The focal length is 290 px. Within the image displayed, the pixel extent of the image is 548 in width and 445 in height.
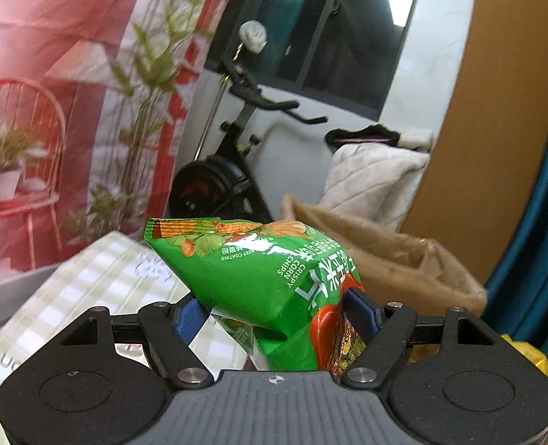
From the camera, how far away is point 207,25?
0.796 metres

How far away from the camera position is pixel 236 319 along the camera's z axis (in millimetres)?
107

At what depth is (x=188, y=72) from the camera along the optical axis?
2.789ft

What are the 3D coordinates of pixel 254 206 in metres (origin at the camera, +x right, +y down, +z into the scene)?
(-0.084, -0.068, 1.168)

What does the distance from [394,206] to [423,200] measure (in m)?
0.172

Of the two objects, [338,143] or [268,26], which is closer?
[338,143]

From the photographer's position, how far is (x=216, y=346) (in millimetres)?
362

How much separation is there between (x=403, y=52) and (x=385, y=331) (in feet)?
4.437

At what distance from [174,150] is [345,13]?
1.184 metres

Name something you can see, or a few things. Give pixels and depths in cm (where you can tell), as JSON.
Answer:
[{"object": "red plant-print backdrop", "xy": [52, 97], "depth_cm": 49.3}, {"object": "wooden panel", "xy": [495, 116], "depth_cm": 49.4}, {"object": "exercise bike", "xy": [225, 169], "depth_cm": 116.1}, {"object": "table", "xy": [91, 270], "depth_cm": 39.7}, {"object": "box", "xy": [390, 258]}]

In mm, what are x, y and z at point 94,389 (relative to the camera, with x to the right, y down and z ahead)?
(-41, 38, 46)

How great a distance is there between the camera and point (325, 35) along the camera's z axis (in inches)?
49.46

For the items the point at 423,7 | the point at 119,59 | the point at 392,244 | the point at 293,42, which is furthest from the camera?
the point at 293,42

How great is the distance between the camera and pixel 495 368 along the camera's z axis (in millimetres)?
47

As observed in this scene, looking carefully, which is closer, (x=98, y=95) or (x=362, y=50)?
(x=98, y=95)

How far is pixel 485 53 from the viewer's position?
46.0 centimetres

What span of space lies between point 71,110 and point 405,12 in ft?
5.101

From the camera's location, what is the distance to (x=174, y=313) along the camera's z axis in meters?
0.099
